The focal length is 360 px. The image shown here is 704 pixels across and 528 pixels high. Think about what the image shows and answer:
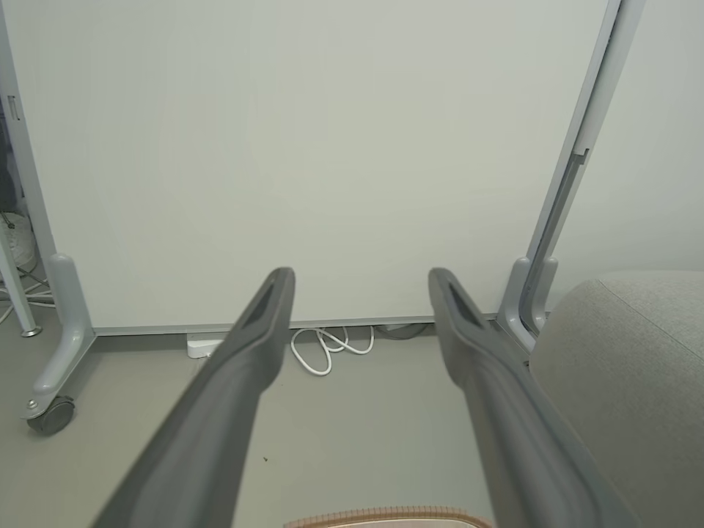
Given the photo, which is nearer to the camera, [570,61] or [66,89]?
[66,89]

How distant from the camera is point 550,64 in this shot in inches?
24.25

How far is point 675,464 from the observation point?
1.225 ft

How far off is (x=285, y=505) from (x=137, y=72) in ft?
2.263

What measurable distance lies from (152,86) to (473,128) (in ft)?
1.800

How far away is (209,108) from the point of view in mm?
578

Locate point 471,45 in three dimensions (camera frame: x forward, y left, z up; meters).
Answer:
(0.585, -0.207, 0.377)

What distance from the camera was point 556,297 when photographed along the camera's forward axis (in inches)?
35.52

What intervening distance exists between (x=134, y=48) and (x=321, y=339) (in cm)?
65.3

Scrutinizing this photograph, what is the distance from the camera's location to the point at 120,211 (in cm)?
63.7

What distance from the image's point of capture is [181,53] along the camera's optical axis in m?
0.538

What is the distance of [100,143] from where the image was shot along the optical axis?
58.1 cm

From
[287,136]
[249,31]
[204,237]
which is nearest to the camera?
[249,31]

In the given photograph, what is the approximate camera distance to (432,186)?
698 mm

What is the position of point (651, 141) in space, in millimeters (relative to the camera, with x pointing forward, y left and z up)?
(712, -654, 268)

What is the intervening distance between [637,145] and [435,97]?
0.481 meters

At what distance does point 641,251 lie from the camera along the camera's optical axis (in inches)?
34.06

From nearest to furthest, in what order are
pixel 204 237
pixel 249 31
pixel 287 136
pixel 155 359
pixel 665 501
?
pixel 665 501
pixel 249 31
pixel 287 136
pixel 204 237
pixel 155 359

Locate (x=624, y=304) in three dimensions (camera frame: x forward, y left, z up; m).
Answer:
(0.490, -0.397, -0.060)

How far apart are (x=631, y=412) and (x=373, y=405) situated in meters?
0.429

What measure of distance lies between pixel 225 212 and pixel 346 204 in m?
0.224

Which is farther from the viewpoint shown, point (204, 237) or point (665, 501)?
point (204, 237)

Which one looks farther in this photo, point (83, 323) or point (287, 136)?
point (83, 323)
